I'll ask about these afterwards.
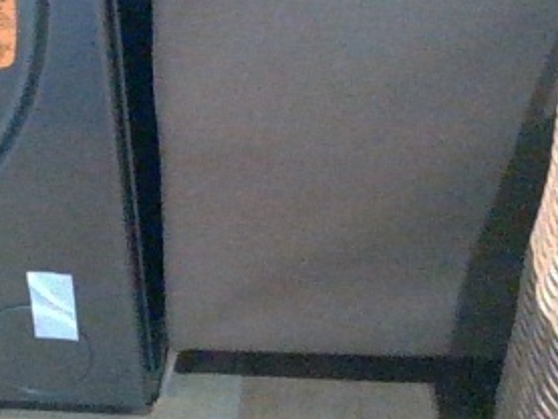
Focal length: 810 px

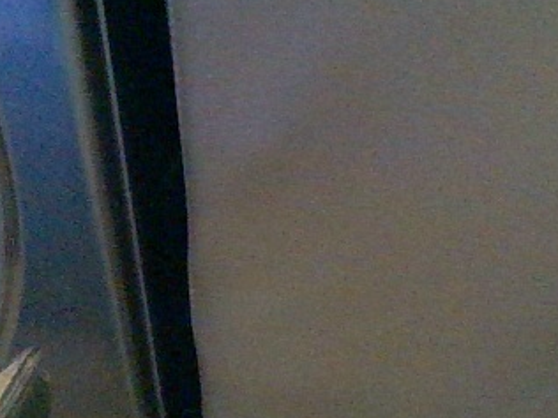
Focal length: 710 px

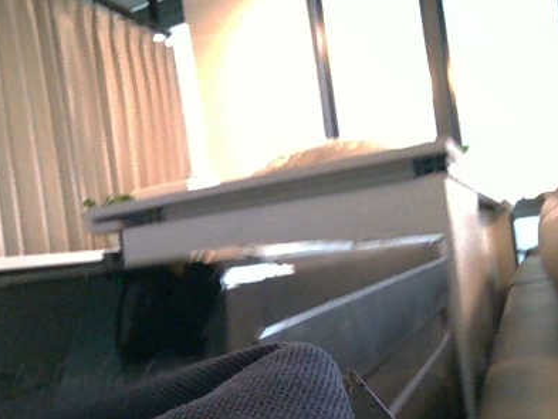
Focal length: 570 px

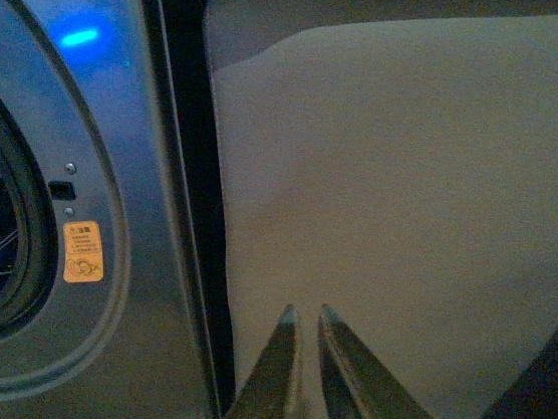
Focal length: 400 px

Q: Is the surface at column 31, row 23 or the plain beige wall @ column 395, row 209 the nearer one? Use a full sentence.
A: Of the plain beige wall @ column 395, row 209 and the surface at column 31, row 23, the one nearer the lens is the surface at column 31, row 23.
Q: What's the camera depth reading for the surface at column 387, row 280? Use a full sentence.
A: The surface at column 387, row 280 sits 31.5 cm from the camera.
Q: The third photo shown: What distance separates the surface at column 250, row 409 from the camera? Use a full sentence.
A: Measured from the camera, the surface at column 250, row 409 is 7.4 cm away.
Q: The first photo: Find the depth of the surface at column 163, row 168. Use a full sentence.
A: From the lens, the surface at column 163, row 168 is about 65.5 cm away.
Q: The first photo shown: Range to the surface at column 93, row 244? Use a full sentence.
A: The surface at column 93, row 244 has a depth from the camera of 66.8 cm.
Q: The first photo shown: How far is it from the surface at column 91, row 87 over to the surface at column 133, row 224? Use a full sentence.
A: The 3D distance between the surface at column 91, row 87 and the surface at column 133, row 224 comes to 12.5 cm.
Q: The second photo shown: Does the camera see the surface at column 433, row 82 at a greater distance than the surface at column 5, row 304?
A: Nope.
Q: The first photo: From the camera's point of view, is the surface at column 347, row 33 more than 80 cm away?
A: Nope.
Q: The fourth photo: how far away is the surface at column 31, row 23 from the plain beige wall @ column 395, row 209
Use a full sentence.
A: Taking depth into account, the plain beige wall @ column 395, row 209 and the surface at column 31, row 23 are 26.2 cm apart.
